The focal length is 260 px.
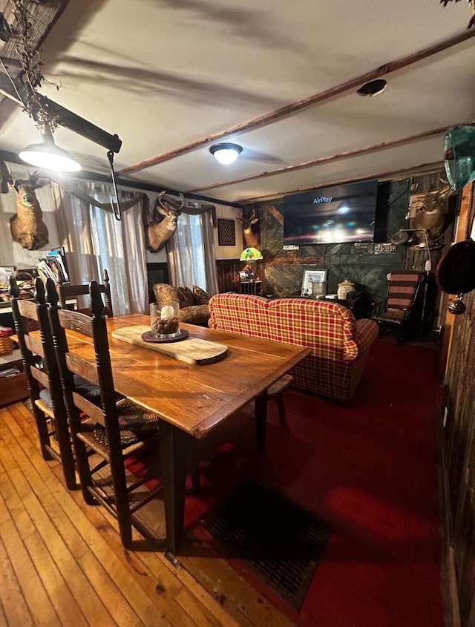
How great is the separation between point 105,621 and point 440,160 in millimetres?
5241

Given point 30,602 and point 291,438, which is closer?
point 30,602

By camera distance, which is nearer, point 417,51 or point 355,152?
point 417,51

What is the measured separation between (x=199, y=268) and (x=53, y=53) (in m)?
3.71

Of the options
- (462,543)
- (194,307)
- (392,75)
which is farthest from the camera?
(194,307)

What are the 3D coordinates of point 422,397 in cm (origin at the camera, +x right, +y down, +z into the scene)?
(174, 79, 246)

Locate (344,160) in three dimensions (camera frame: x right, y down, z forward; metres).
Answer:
(1.42, -2.02, 3.46)

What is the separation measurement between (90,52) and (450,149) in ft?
6.59

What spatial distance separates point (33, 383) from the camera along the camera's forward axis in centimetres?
169

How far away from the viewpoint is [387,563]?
1.17 meters

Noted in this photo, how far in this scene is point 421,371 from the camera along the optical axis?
298 centimetres

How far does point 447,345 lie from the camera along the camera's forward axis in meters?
2.49

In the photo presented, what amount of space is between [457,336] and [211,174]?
3547 millimetres

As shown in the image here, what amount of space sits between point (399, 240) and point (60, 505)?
5.13 metres

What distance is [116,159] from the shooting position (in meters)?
3.21

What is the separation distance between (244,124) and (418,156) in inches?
98.1

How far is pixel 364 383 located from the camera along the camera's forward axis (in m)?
2.74

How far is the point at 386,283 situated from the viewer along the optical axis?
4590 mm

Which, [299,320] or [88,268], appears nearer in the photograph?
[299,320]

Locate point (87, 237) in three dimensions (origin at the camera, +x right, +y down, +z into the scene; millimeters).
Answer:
(-2049, -1037, 3582)

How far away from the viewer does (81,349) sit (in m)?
1.64

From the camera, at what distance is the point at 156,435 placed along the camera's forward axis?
1350 mm

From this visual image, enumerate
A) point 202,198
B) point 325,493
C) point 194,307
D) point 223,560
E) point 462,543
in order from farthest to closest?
point 202,198, point 194,307, point 325,493, point 223,560, point 462,543
